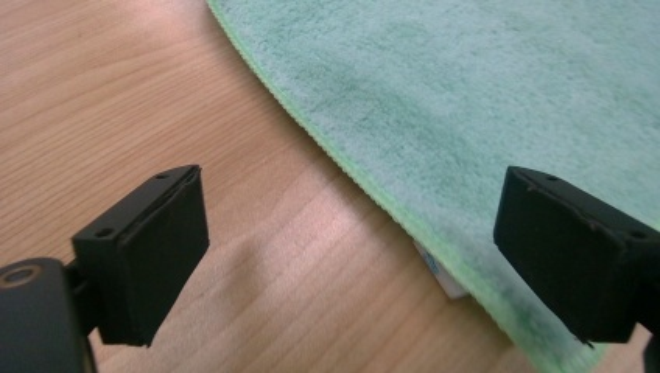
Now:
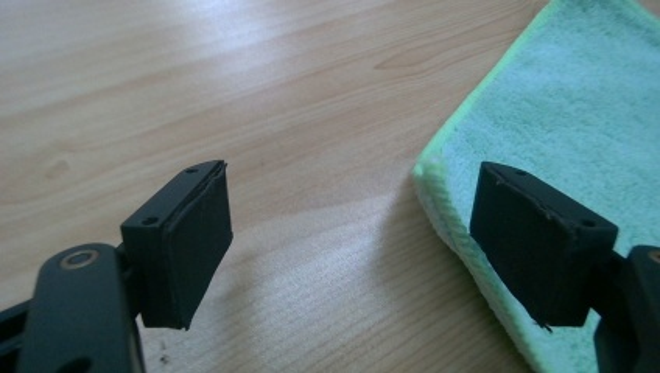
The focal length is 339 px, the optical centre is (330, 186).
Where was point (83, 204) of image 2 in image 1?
out of view
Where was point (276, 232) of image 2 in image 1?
[88, 82]
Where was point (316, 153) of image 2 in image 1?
[129, 20]
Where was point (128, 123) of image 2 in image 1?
out of view
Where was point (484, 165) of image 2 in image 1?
on the gripper
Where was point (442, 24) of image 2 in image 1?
out of view
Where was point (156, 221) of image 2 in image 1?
on the gripper
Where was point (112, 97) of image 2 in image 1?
out of view
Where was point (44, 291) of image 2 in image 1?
on the gripper
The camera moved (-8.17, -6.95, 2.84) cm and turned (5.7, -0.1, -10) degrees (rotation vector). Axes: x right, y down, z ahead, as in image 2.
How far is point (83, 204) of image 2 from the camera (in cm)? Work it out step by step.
Same point in image 1: out of view, so can't triangulate
Depth by eye ≈ 13.2 cm
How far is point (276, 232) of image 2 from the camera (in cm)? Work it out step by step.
Same point in image 1: (88, 82)
Lens distortion: small
With the camera's turn undone = (88, 82) rotated by (-5.7, 0.1, 10) degrees = (114, 79)
Disparity in x = 114 − 276 = -162 px
Pixels from centre = 114 − 330 = -216 px
Depth = (focal length × move right − pixels from centre × move ahead) / disparity = (339 × (-8.17) − (-216) × 2.84) / (-162) = (-2769.63 − (-613.44)) / (-162) = -2156.19 / (-162) = 13.3 cm
